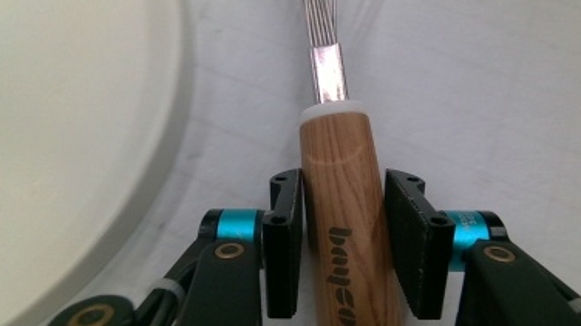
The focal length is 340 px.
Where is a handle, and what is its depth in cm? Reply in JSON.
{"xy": [359, 309], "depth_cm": 7.8}
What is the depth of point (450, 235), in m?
0.07
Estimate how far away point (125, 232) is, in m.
0.11
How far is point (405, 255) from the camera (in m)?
0.08
